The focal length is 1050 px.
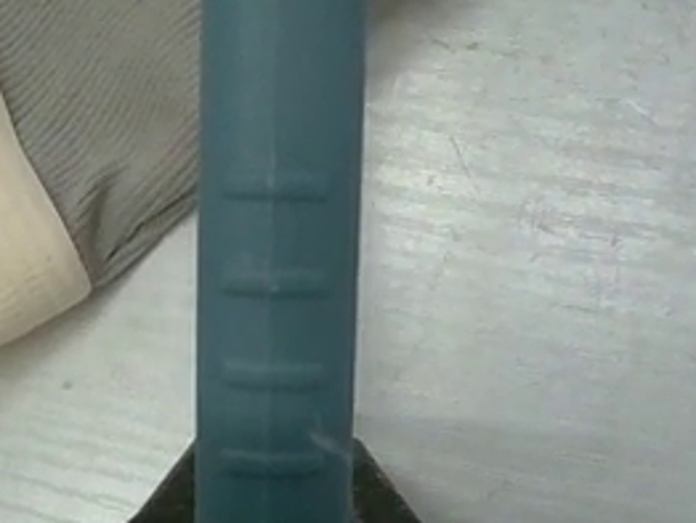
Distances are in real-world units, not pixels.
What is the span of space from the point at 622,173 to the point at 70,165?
8.7cm

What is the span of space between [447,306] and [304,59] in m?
0.098

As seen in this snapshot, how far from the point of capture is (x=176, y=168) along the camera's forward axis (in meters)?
0.171

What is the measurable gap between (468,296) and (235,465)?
94mm

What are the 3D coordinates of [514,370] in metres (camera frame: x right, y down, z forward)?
(0.025, 0.016, 0.158)

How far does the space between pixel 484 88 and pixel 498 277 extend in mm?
30

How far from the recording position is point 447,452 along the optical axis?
0.158 m

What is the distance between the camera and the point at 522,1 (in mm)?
166

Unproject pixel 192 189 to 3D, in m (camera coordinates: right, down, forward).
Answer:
(-0.025, -0.011, 0.168)

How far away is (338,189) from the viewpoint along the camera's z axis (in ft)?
0.226

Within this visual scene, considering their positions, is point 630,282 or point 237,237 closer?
point 237,237

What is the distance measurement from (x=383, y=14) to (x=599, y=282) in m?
0.054

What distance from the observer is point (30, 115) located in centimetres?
17.2

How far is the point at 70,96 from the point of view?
173mm

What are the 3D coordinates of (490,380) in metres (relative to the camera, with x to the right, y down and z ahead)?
(0.021, 0.018, 0.158)

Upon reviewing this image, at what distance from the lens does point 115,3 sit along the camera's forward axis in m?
0.177

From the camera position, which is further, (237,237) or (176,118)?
(176,118)

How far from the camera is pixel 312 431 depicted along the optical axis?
7.1cm

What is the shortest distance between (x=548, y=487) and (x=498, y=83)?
6.2 cm

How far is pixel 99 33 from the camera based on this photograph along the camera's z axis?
0.576 ft
